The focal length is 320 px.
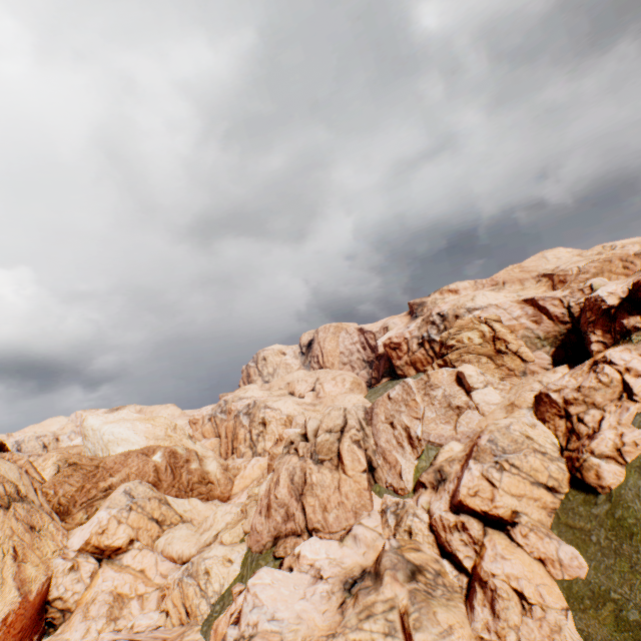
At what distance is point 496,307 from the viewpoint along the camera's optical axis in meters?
31.8

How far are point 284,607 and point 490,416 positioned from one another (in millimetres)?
18424

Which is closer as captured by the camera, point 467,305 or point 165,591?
point 165,591

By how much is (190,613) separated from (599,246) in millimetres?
95505

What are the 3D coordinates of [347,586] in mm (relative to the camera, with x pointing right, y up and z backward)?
(1505, -15077, -18172)

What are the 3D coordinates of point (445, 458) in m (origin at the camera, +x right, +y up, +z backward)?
(9.19, -10.14, -23.61)

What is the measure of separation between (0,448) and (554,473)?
62.1m

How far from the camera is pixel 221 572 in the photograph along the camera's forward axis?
26625mm

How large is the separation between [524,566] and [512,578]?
2.73 ft

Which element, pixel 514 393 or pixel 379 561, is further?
pixel 514 393

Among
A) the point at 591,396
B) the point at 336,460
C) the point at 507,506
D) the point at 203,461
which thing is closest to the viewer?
the point at 507,506

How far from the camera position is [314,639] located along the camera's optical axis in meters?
15.5

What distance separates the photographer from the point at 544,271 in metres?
77.6

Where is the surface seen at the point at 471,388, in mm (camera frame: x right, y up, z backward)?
(12338, -5534, -26234)

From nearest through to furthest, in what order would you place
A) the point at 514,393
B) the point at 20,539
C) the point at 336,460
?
the point at 514,393 → the point at 336,460 → the point at 20,539

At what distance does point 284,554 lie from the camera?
80.1 feet

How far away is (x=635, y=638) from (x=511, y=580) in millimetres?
4411

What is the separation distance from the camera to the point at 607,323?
71.9 feet

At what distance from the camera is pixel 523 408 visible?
23000 mm

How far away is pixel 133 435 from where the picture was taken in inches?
2142

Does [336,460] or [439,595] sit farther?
[336,460]

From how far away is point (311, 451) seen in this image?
92.8 feet

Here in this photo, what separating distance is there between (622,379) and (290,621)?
2279 centimetres
